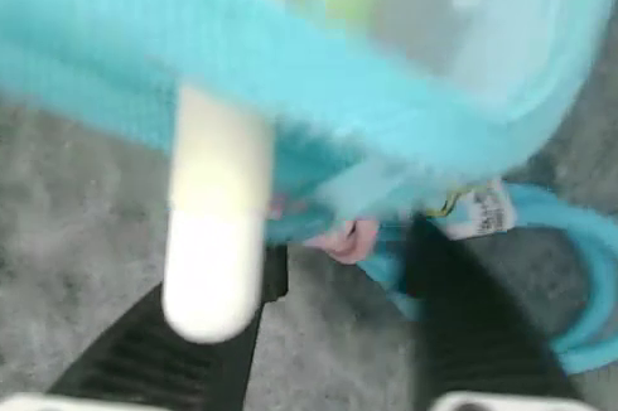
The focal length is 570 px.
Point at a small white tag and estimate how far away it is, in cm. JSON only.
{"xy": [492, 212], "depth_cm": 13.9}
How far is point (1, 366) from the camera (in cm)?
13.9
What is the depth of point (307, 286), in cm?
14.3
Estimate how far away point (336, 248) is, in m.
0.129
